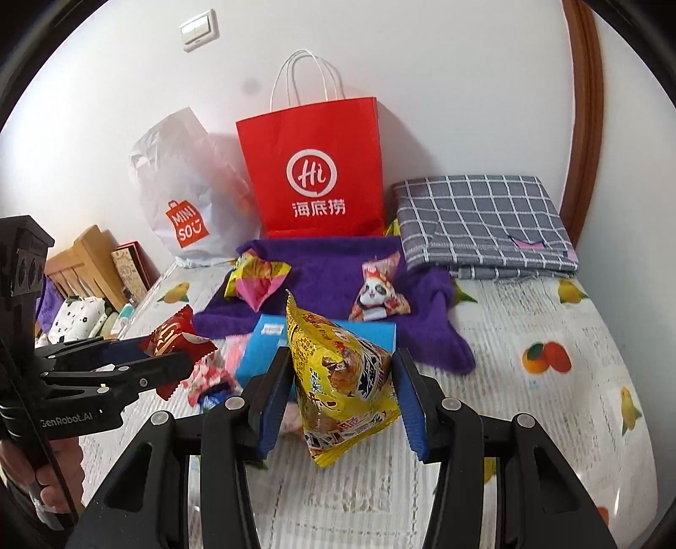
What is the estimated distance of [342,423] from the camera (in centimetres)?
10.2

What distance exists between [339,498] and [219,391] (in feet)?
0.58

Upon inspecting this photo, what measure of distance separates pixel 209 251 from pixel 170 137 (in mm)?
248

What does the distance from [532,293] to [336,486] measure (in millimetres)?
390

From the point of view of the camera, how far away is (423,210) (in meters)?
0.44

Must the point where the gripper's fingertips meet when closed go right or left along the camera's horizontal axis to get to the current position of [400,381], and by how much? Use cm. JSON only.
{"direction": "right", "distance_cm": 2.3}

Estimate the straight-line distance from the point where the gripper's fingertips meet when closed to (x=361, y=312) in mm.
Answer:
209

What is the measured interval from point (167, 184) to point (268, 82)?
0.891 feet

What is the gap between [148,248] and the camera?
693 millimetres

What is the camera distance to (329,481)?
19.3 centimetres

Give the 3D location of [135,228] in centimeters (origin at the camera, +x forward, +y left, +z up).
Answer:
(64.4, 69.4, 19.7)

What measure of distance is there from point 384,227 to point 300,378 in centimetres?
39.5

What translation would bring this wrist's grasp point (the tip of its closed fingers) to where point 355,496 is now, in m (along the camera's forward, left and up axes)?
(0.050, -0.009, -0.151)

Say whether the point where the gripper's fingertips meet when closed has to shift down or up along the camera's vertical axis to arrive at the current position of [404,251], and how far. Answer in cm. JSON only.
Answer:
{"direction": "up", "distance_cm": 9.3}

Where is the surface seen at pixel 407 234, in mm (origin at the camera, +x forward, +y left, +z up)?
(401, -102, 86)

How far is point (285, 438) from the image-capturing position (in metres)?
0.23

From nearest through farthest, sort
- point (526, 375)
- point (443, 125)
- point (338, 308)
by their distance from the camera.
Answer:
point (526, 375) → point (338, 308) → point (443, 125)

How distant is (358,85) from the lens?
37.2 centimetres

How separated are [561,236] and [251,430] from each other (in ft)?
1.82

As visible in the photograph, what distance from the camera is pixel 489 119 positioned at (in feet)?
1.23

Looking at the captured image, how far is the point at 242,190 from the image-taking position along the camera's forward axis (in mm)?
471

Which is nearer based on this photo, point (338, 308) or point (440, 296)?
point (440, 296)

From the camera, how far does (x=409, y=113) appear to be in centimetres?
40.1

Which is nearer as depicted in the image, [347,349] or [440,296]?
[347,349]

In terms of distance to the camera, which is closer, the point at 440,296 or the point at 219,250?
the point at 440,296

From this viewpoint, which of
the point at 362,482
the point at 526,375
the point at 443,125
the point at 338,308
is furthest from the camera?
the point at 443,125

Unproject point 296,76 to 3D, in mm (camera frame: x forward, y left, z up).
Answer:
(362, 89, 396)
